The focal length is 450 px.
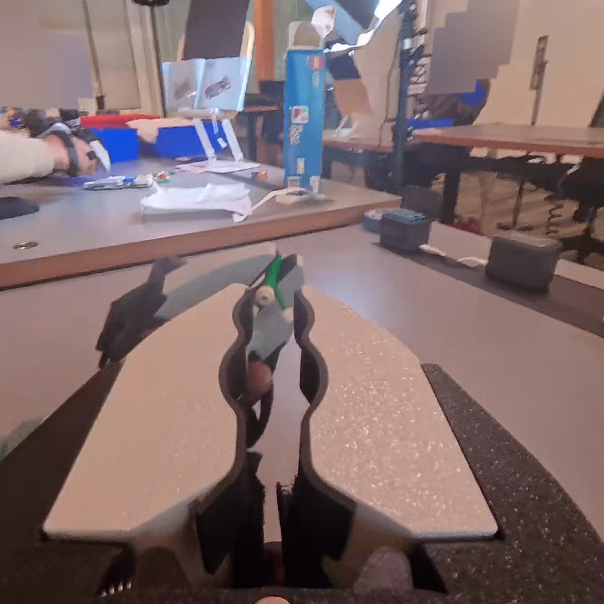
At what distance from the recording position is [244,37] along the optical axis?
1146mm

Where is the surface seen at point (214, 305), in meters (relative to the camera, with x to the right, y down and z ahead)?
(-0.023, 0.002, 0.113)

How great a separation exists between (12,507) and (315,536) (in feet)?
0.16

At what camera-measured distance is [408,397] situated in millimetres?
88

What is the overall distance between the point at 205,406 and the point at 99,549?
0.096 ft

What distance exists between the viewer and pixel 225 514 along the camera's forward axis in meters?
0.07

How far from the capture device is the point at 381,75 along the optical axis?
4765 mm

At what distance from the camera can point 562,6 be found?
14.619 ft

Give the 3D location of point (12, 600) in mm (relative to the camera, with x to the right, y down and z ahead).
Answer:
(-36, 37, 52)

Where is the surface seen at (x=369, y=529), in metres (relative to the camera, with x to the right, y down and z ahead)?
(0.010, 0.034, 0.066)

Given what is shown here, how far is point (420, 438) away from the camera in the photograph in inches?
3.10

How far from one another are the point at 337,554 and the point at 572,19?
5.67 m

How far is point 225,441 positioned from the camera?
0.248 feet

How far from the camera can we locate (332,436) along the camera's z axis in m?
0.08

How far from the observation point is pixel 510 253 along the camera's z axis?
59.5cm
